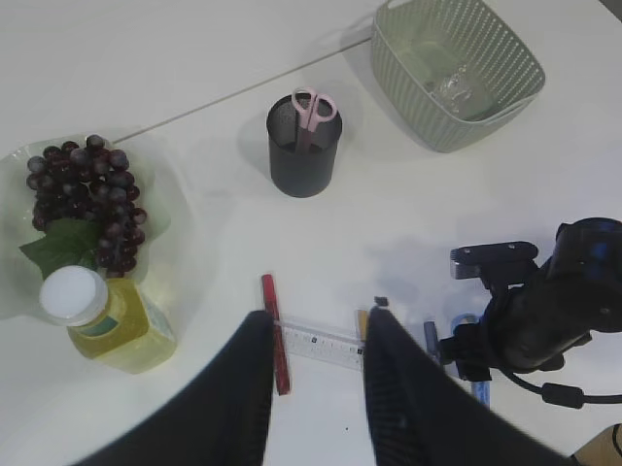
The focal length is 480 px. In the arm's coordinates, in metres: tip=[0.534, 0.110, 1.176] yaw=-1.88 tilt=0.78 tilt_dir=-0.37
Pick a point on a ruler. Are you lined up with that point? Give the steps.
Ruler: at (307, 342)
Where the gripper would land if lowered vertically: (290, 408)
Gap right in the image ≈ 0.017 m
Gap up in the image ≈ 0.066 m
Image right, in the arm's axes = (cos(yaw), sin(yaw)) = (cos(-1.88), sin(-1.88)) = (-0.304, -0.953)
Image up, in the arm's axes = (-sin(yaw), cos(yaw)) = (0.953, -0.304)
Move = gap right × image right + gap up × image up = 0.017 × (-0.304, -0.953) + 0.066 × (0.953, -0.304) = (0.058, -0.036) m
Target = tip + move = (0.534, 0.110) + (0.058, -0.036) = (0.592, 0.074) m
Length of the move = √(0.058² + (-0.036)²) = 0.068 m
Lined up (within 0.02 m)? 0.068 ≥ 0.02, so no
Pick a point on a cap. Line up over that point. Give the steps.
Cap: at (74, 293)
Where the gripper would land if lowered vertically: (290, 408)
Gap right in the image ≈ -0.155 m
Gap up in the image ≈ 0.065 m
Image right, in the arm's axes = (cos(yaw), sin(yaw)) = (cos(-1.88), sin(-1.88)) = (-0.304, -0.953)
Image up, in the arm's axes = (-sin(yaw), cos(yaw)) = (0.953, -0.304)
Move = gap right × image right + gap up × image up = -0.155 × (-0.304, -0.953) + 0.065 × (0.953, -0.304) = (0.109, 0.128) m
Target = tip + move = (0.534, 0.110) + (0.109, 0.128) = (0.643, 0.238) m
Length of the move = √(0.109² + 0.128²) = 0.168 m
Already lined up (within 0.02 m)? 0.168 ≥ 0.02, so no
